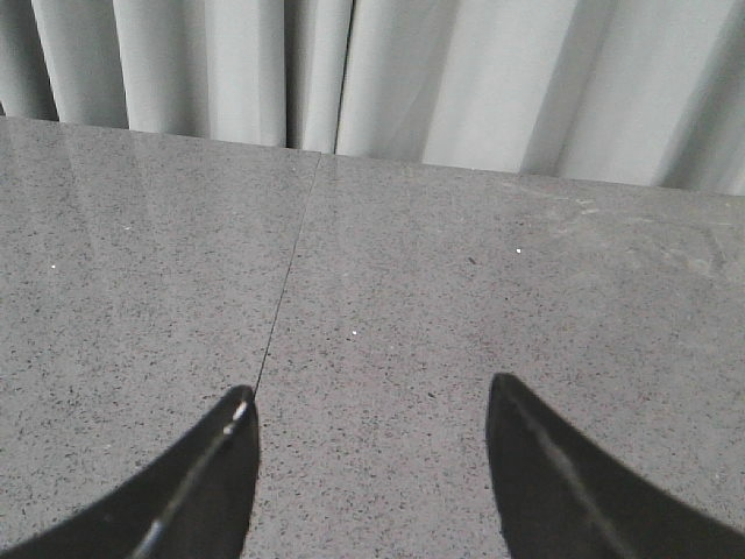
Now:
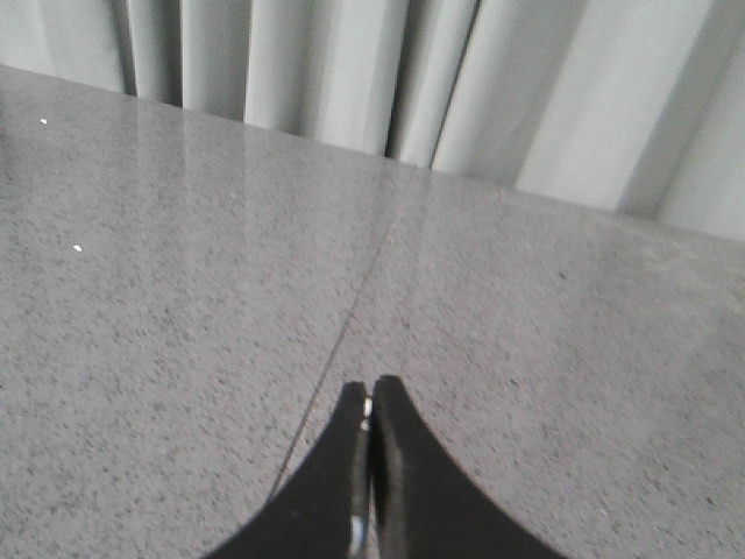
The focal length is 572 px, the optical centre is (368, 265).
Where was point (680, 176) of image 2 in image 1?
[577, 128]
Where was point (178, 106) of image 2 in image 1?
[54, 121]
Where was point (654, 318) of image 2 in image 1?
[559, 291]
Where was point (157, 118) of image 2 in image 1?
[32, 139]
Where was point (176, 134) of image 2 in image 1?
[57, 159]
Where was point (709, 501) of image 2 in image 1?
hidden
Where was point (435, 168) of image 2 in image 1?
[340, 153]
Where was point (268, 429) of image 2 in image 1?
hidden
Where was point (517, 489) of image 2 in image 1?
[440, 514]
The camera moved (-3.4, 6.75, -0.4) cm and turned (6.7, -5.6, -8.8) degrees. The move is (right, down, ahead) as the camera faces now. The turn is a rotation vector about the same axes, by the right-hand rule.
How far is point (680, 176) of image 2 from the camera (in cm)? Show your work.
Same point in image 1: (577, 128)
Lens distortion: small
With the camera's turn undone = (577, 128) rotated by (-6.7, 5.6, 8.8) degrees = (652, 231)
Parallax in y = 231 - 176 = 55 px
Pixels from centre = 231 - 265 = -34 px
Depth = (focal length * move down - pixels from centre * move ahead) / parallax = (572 * 6.75 - (-34) * (-0.4)) / 55 = (3861 - 13.6) / 55 = 3847.4 / 55 = 70.0 cm
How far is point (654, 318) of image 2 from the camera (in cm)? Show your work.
Same point in image 1: (559, 291)
Lens distortion: small
With the camera's turn undone = (559, 291) rotated by (-6.7, 5.6, 8.8) degrees = (615, 396)
Parallax in y = 396 - 318 = 78 px
Pixels from centre = 396 - 265 = 131 px
Depth = (focal length * move down - pixels from centre * move ahead) / parallax = (572 * 6.75 - 131 * (-0.4)) / 78 = (3861 - (-52.4)) / 78 = 3913.4 / 78 = 50.2 cm
